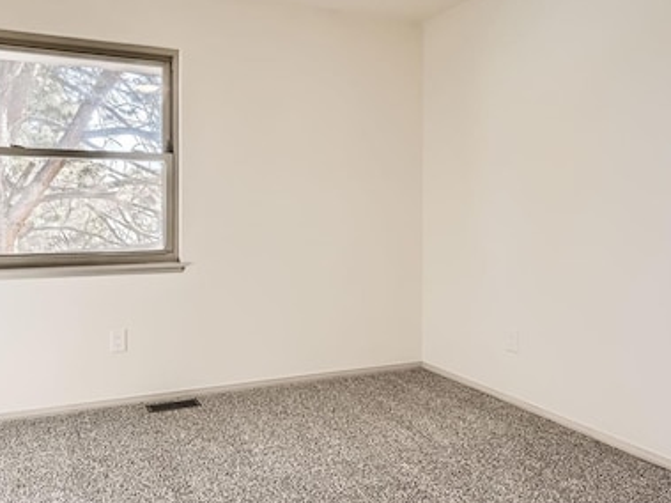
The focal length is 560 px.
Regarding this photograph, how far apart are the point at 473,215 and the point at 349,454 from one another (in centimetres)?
174

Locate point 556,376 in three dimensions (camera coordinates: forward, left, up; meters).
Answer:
(3.16, -1.17, -0.66)

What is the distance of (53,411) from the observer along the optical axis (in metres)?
3.01

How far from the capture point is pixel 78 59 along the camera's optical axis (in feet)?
9.98

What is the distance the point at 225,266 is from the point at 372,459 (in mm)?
1464

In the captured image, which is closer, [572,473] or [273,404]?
[572,473]

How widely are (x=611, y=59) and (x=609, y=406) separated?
1677 mm

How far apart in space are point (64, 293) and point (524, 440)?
8.21 feet

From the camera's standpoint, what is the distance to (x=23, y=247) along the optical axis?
9.76 feet

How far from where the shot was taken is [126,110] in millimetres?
3198

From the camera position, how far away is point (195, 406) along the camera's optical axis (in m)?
3.19

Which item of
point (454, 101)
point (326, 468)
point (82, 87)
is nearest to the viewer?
point (326, 468)

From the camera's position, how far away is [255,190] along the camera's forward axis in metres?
3.51

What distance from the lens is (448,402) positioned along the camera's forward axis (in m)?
3.38

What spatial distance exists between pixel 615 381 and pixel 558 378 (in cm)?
33

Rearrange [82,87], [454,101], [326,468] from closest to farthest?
1. [326,468]
2. [82,87]
3. [454,101]

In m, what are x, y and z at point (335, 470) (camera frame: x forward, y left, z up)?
(2.47, 0.01, -0.93)

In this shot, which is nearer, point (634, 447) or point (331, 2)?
point (634, 447)

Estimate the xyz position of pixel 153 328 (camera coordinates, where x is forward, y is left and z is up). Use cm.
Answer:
(326, 108, -45)

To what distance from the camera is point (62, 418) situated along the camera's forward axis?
295cm

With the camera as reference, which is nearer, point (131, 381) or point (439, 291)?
point (131, 381)

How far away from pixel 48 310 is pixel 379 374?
7.04 feet

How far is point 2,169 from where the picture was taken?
2.89m
